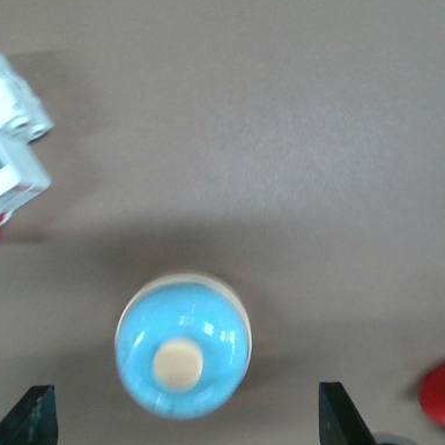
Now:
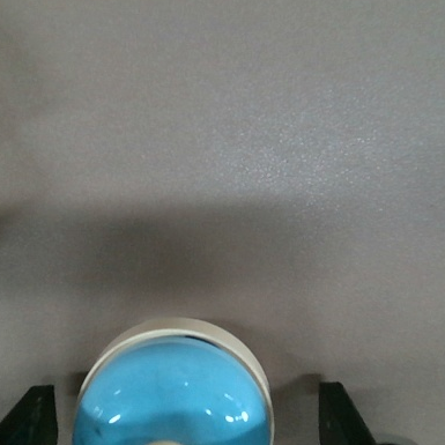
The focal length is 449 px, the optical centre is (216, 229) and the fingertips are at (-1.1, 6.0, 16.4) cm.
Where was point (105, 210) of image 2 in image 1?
[137, 197]
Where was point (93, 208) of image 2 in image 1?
[128, 196]
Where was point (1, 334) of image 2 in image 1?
[62, 286]
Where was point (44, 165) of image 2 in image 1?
[94, 167]
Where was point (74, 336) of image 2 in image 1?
[114, 285]
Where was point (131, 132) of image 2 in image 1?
[155, 144]
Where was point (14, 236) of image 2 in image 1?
[72, 216]
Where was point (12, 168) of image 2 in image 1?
[72, 168]
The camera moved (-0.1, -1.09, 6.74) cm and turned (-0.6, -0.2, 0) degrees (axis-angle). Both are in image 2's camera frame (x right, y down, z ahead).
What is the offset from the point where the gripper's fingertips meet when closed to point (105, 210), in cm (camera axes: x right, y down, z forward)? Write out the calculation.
Same point in image 1: (137, 197)
Lens distortion: small
Without the rotation = (137, 197) rotated by (0.6, 0.2, 0) degrees = (139, 192)
Parallax in x = 139 - 105 = 34 px
Pixels from centre = 139 - 216 = -77 px
Depth = (focal length * move right - pixels from centre * move ahead) / parallax = (449 * (-0.1) - (-77) * 6.74) / 34 = (-44.9 - (-518.98)) / 34 = 474.08 / 34 = 13.9 cm
Right of the camera = (x - centre x) * depth / focal length = (105 - 216) * 13.9 / 449 = -3.4 cm
Down from the camera = (y - centre y) * depth / focal length = (210 - 229) * 13.9 / 449 = -0.6 cm
From the fingertips = (right, down, depth) - fingertips = (-3.4, -0.6, 13.9) - (-1.1, 6.0, 16.4) = (-2.3, -6.6, -2.5) cm
Between the fingers? no
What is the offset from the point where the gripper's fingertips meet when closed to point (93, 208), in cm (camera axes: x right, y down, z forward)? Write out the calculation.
Same point in image 1: (128, 196)
Lens distortion: small
Without the rotation = (128, 196) rotated by (0.6, 0.2, 0) degrees = (130, 191)
Parallax in x = 130 - 93 = 37 px
Pixels from centre = 130 - 216 = -86 px
Depth = (focal length * move right - pixels from centre * move ahead) / parallax = (449 * (-0.1) - (-86) * 6.74) / 37 = (-44.9 - (-579.64)) / 37 = 534.74 / 37 = 14.5 cm
Right of the camera = (x - centre x) * depth / focal length = (93 - 216) * 14.5 / 449 = -4.0 cm
Down from the camera = (y - centre y) * depth / focal length = (208 - 229) * 14.5 / 449 = -0.7 cm
From the fingertips = (right, down, depth) - fingertips = (-4.0, -0.7, 14.5) - (-1.1, 6.0, 16.4) = (-2.9, -6.7, -1.9) cm
Between the fingers? no
